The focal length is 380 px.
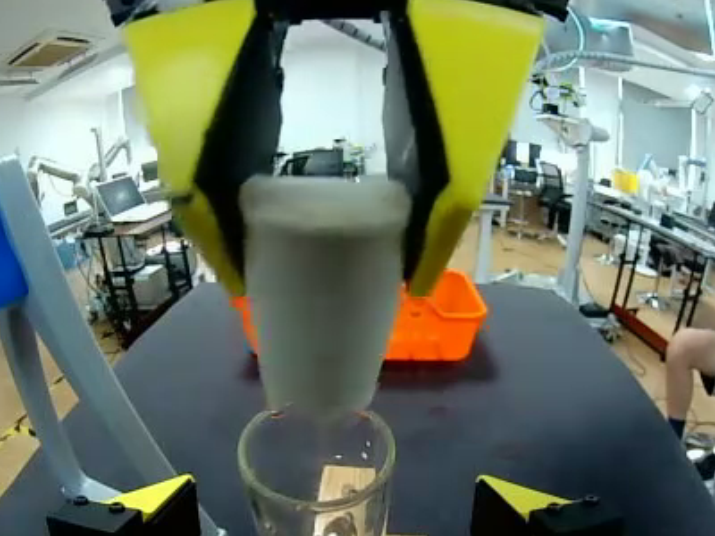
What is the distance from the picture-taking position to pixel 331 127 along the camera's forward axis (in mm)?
4812

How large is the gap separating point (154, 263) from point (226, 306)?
92.10 inches

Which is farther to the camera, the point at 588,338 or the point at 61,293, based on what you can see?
the point at 588,338

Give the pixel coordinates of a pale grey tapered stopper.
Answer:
[319, 327]

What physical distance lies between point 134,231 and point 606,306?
3.10 m

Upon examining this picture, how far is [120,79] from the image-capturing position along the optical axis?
169.81 inches

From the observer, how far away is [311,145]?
4889 millimetres

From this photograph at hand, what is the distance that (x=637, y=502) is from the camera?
8.42 inches

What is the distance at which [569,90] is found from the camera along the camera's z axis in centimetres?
184.9

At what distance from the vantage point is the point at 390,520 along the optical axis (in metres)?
0.23

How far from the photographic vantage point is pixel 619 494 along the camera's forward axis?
8.97 inches

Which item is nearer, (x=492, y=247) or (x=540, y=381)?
(x=540, y=381)

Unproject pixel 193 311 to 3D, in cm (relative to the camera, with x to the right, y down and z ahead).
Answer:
(-26.8, 6.5, 58.0)

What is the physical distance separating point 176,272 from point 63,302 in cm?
263.7

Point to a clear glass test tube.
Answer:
[315,522]

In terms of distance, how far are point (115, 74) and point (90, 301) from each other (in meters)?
3.59

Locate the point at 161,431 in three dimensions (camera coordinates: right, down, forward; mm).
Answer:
(-195, 156, 315)

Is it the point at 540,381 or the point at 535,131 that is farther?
the point at 535,131

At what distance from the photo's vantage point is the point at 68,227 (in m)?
2.38
